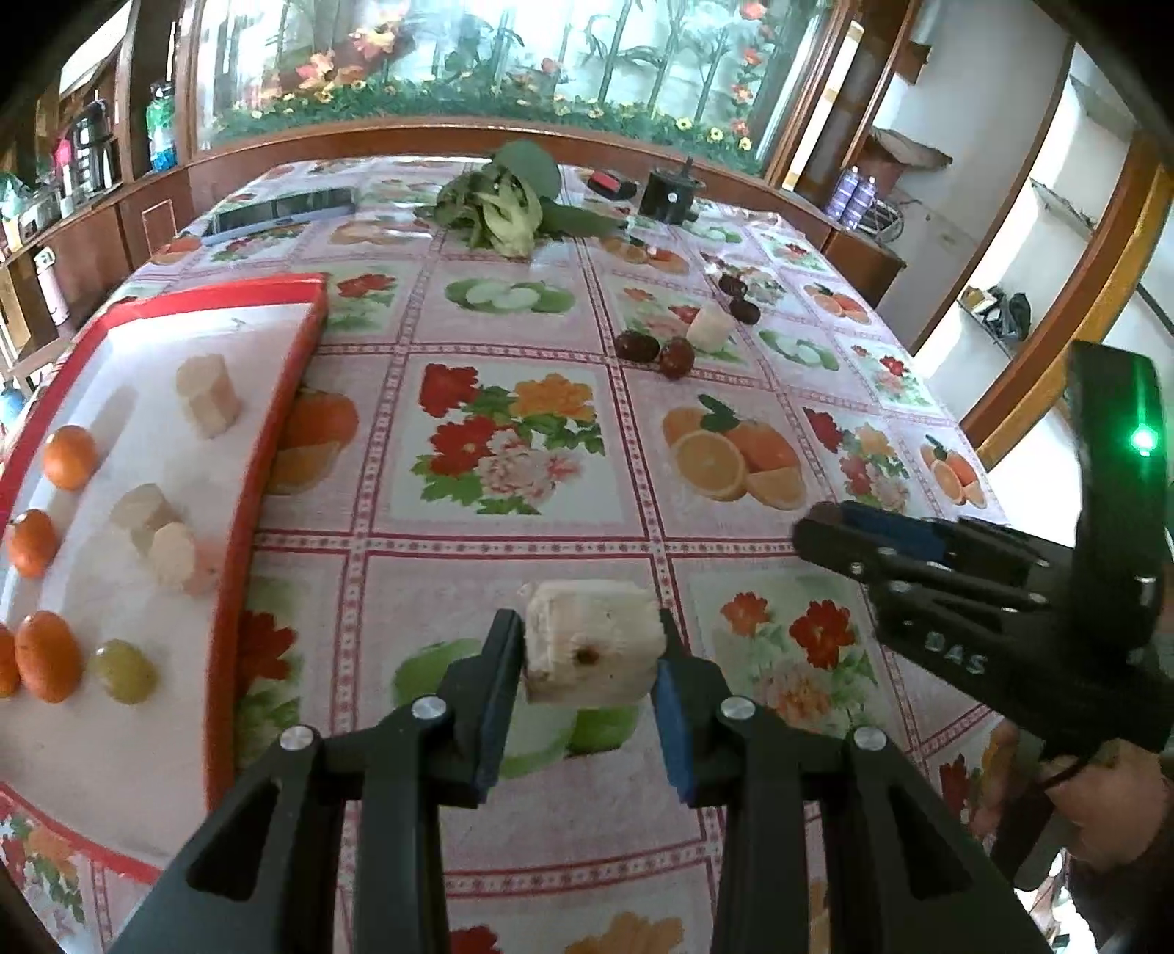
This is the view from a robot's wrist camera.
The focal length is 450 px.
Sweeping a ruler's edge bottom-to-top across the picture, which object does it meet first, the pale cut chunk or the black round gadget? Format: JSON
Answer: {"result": "the pale cut chunk"}
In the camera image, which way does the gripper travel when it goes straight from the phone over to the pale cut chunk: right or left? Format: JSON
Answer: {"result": "right"}
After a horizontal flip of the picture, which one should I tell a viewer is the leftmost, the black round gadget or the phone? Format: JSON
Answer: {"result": "the black round gadget"}
